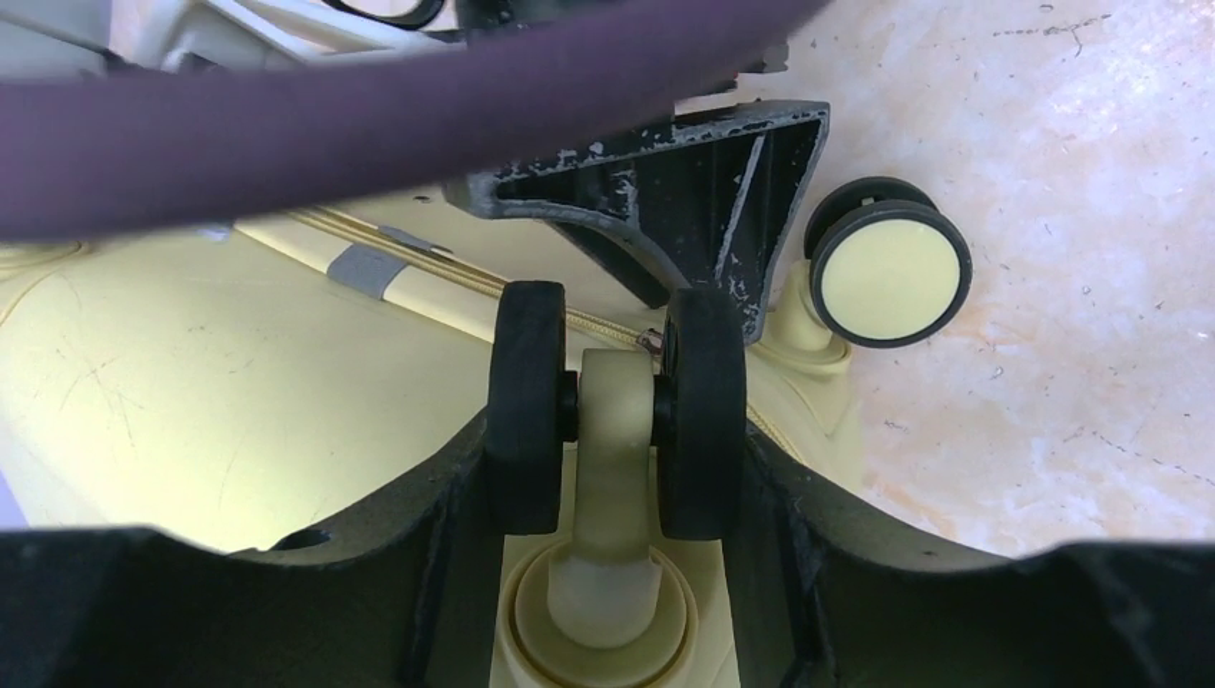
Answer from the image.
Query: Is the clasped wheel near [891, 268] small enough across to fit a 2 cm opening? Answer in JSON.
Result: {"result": false}
